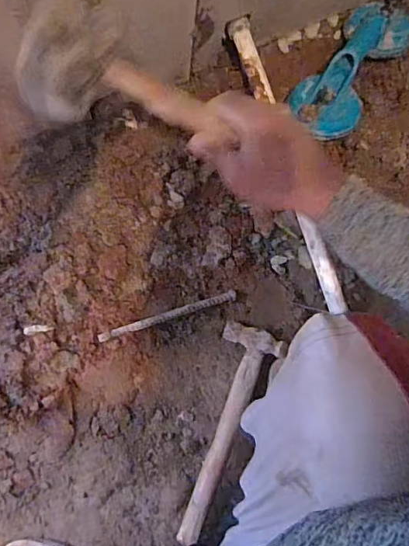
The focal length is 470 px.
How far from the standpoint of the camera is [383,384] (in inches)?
12.61

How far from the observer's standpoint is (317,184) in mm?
400

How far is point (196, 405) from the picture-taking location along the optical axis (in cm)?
72.9

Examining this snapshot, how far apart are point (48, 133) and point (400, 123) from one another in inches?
22.19

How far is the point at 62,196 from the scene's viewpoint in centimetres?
70.0

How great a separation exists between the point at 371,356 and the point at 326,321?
0.039 m

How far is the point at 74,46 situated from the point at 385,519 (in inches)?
15.58

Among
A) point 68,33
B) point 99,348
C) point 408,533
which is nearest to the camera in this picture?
point 408,533

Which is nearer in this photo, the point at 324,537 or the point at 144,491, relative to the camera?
the point at 324,537

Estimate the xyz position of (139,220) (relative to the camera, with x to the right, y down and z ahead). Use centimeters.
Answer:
(-9.9, -8.0, 71.3)

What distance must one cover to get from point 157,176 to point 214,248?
0.141m

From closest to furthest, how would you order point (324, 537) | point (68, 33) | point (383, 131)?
1. point (324, 537)
2. point (68, 33)
3. point (383, 131)

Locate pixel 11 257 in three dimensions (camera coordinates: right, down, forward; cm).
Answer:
(-27.7, -2.2, 67.2)

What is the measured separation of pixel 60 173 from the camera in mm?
711

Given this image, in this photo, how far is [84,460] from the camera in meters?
0.681

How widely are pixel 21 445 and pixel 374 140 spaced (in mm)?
708

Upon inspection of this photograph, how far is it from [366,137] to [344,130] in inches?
2.37

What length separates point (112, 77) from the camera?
0.400m

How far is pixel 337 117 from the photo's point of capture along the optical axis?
70.6 centimetres

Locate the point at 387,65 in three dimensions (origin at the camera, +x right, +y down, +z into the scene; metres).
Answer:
(0.315, -0.356, 0.801)

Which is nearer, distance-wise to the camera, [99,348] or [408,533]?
[408,533]

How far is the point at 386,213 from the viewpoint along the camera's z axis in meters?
0.389

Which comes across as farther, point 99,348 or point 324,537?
point 99,348
